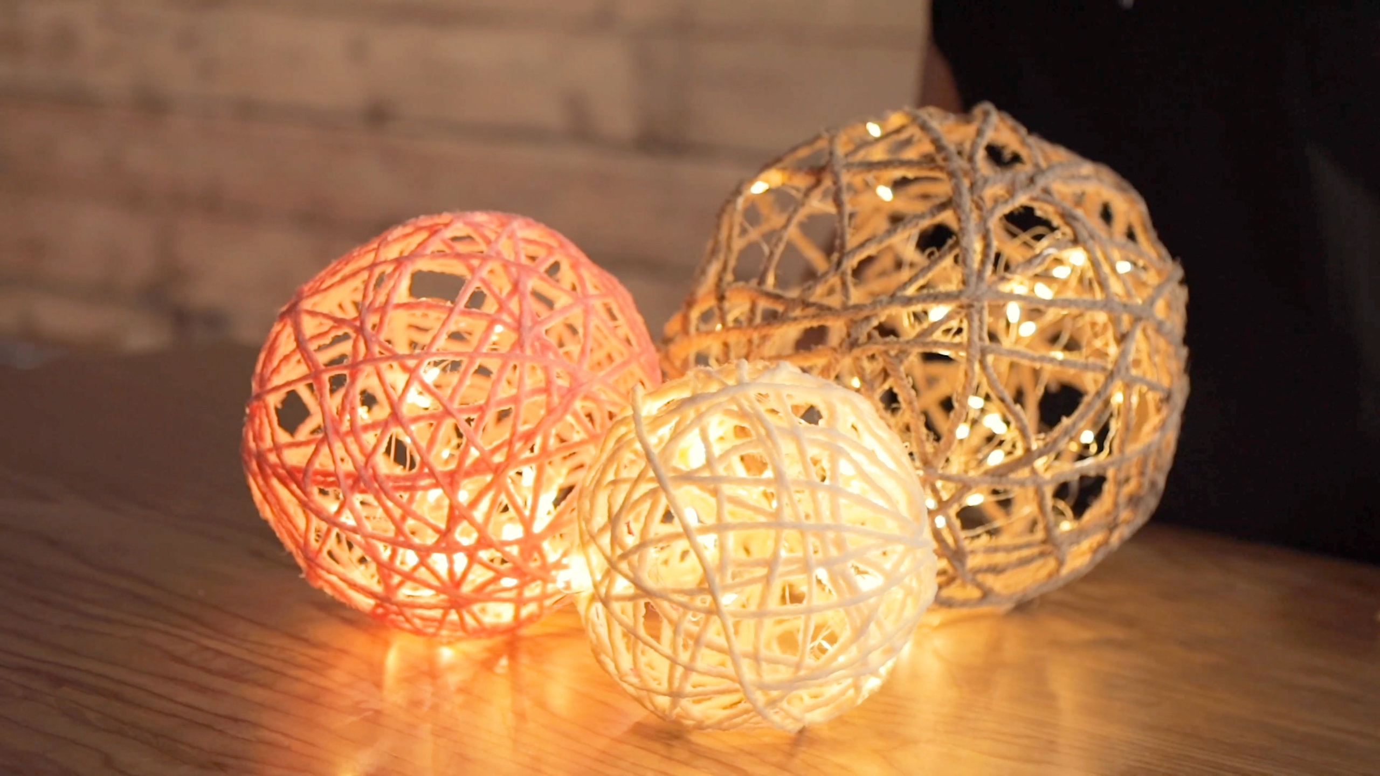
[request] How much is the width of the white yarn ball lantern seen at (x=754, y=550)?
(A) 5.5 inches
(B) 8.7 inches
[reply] A
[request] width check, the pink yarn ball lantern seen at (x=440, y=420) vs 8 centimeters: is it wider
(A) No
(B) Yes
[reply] B
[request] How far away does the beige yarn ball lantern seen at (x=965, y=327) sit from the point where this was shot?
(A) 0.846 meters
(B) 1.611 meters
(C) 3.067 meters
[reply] A
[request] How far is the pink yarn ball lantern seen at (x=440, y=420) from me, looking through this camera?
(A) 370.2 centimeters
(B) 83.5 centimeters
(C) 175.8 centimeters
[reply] B
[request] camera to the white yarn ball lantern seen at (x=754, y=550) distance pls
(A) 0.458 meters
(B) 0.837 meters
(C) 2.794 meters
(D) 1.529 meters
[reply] B
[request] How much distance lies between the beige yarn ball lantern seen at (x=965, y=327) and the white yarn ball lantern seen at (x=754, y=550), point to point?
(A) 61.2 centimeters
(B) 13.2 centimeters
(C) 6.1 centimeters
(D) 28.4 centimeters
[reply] B
